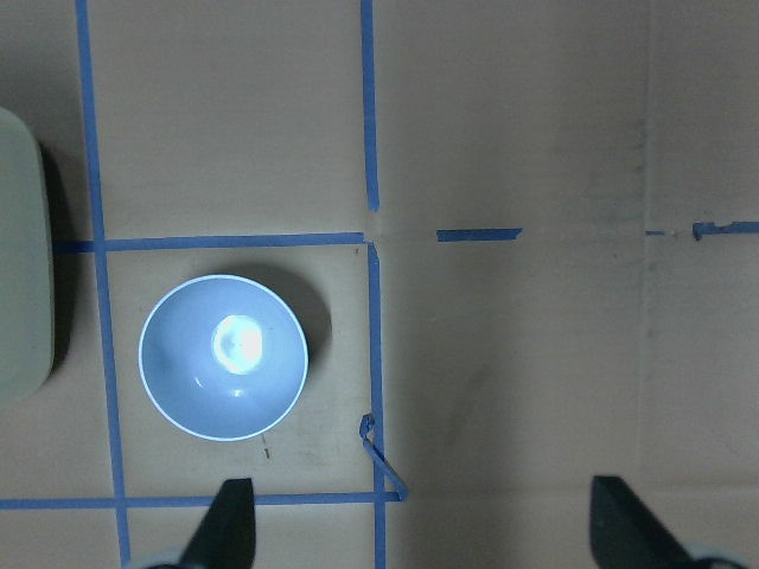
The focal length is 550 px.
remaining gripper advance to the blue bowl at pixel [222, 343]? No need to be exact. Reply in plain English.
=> The axial distance from the jaws to the blue bowl at pixel [222, 343] is 32 cm.
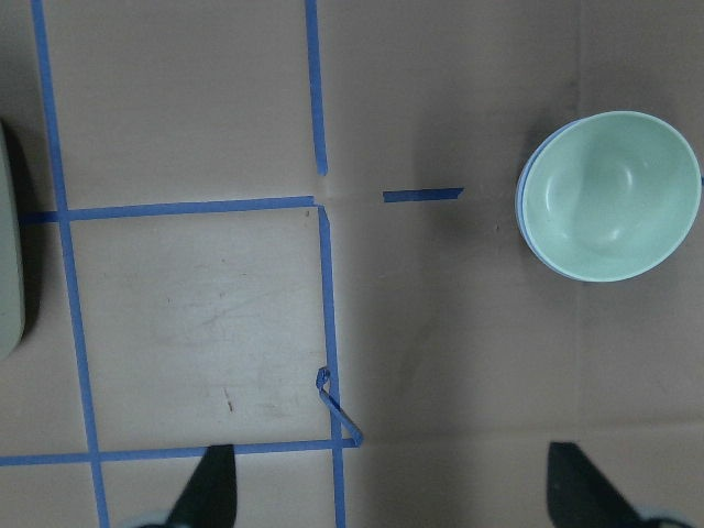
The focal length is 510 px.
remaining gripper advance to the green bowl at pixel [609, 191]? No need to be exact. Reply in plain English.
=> The axial distance from the jaws to the green bowl at pixel [609, 191] is 31 cm.
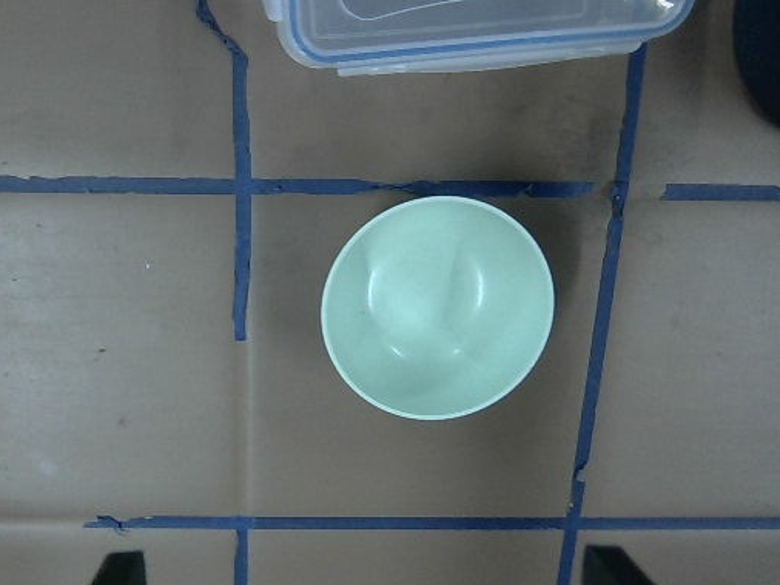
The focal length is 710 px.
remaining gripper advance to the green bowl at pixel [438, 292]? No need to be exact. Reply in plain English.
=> The axial distance from the jaws to the green bowl at pixel [438, 292] is 31 cm.
